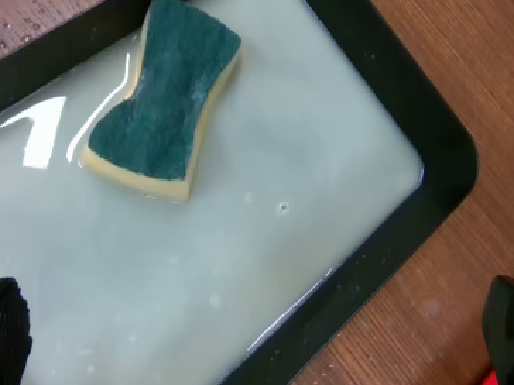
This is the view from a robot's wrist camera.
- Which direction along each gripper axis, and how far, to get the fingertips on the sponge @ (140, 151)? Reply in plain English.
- Go 0.052 m left, 0.025 m down and 0.116 m forward.
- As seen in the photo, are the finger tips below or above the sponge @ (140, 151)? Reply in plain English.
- The finger tips appear below the sponge @ (140, 151) in the photo.
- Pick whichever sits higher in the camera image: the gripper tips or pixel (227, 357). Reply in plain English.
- In the camera image, the gripper tips appear higher than pixel (227, 357).
